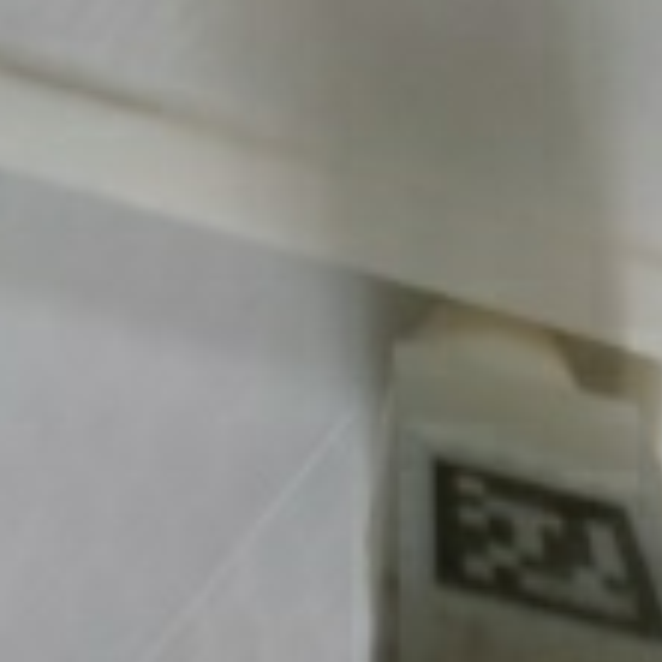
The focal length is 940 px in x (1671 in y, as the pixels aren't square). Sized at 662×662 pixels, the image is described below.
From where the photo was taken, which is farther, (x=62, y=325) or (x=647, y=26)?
(x=62, y=325)

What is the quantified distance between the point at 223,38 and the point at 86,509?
5.7cm

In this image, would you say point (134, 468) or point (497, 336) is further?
point (134, 468)

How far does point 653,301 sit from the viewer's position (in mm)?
113

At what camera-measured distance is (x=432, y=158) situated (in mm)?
113

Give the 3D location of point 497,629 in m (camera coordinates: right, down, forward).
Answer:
(0.013, 0.014, 0.075)

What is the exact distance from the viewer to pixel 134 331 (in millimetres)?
148

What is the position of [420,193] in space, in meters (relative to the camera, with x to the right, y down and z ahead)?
(0.011, -0.009, 0.114)

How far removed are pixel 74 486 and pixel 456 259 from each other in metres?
0.069

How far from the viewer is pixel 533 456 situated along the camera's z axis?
0.101m

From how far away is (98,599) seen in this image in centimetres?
15.4

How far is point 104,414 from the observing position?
0.493 feet

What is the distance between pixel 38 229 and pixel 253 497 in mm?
38

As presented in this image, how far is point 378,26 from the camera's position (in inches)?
4.41

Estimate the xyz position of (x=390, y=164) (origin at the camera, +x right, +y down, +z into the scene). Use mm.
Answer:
(7, -11, 114)

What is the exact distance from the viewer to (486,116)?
0.368 ft

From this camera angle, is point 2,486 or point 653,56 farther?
point 2,486

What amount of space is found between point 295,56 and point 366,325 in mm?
37

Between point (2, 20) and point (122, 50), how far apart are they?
1.4 centimetres

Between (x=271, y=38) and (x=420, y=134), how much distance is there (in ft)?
0.061

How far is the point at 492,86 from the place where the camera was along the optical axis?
112mm
